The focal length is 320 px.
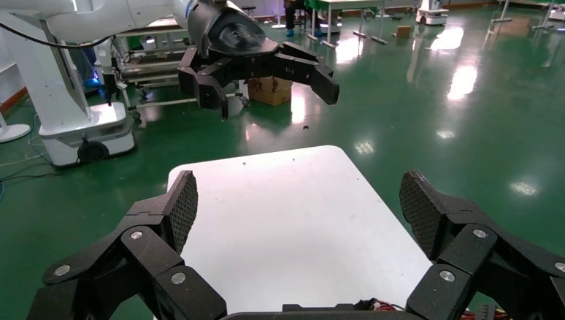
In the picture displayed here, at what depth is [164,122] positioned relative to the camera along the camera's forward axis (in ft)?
10.28

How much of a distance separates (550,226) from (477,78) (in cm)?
260.7

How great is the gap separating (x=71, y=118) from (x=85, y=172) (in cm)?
42.6

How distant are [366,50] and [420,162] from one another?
3223mm

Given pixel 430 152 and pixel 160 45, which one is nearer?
pixel 430 152

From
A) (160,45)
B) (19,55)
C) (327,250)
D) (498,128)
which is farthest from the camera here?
(160,45)

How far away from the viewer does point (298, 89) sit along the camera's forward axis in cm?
368.9

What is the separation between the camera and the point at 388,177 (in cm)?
217.7

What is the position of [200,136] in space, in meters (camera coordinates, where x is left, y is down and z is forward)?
(0.734, -0.211, 2.835)

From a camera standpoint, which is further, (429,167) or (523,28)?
(523,28)

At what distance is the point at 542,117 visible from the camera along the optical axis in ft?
9.59

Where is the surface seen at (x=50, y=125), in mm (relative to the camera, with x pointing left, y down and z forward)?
(1791, -267, 2400)

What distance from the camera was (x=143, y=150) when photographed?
2.68 meters

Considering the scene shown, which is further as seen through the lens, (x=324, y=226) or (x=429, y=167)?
(x=429, y=167)

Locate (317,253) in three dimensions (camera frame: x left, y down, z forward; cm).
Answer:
(-7.9, 21.4, 72.5)

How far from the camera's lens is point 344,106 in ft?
10.63

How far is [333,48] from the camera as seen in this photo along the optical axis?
5231 mm

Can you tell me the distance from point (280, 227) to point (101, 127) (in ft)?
7.23

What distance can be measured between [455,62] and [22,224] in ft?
16.59

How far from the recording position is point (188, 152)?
2633 mm

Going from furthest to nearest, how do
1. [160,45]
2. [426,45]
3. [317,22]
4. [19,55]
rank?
1. [317,22]
2. [426,45]
3. [160,45]
4. [19,55]

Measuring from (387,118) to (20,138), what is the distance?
11.508ft

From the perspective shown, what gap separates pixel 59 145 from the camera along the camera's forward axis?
2.47 metres
